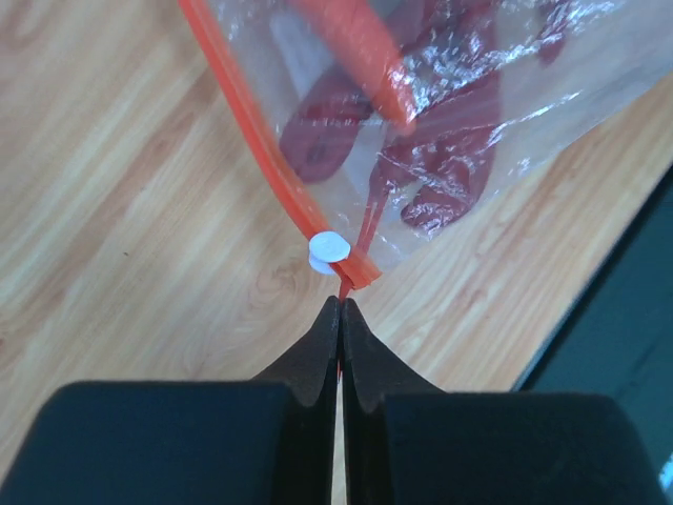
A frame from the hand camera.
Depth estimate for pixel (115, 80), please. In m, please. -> 0.226
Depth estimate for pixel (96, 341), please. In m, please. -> 0.232
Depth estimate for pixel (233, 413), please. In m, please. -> 0.031
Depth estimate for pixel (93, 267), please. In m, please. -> 0.230
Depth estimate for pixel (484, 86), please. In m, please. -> 0.230
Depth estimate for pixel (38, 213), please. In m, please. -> 0.224
